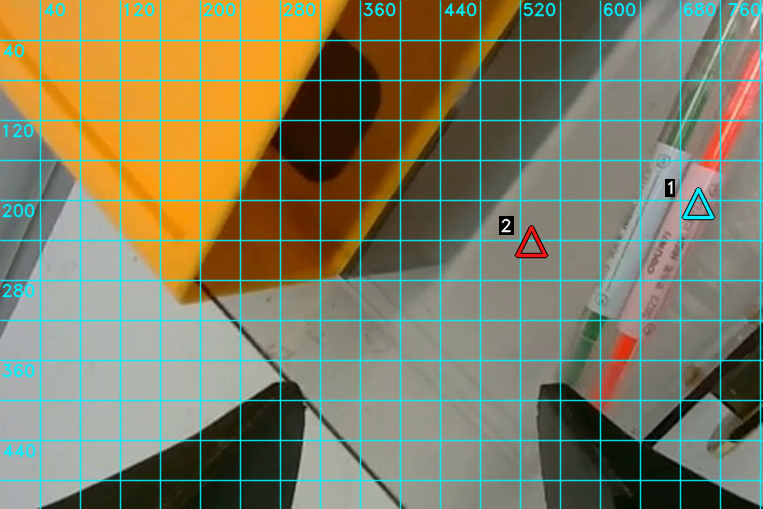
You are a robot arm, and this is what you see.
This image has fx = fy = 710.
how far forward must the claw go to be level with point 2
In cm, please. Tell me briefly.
Approximately 13.5 centimetres.
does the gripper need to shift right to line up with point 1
Yes
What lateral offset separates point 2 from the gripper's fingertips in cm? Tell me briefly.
Roughly 4.3 centimetres to the right.
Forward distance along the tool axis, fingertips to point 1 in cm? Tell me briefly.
Close to 5.6 centimetres.
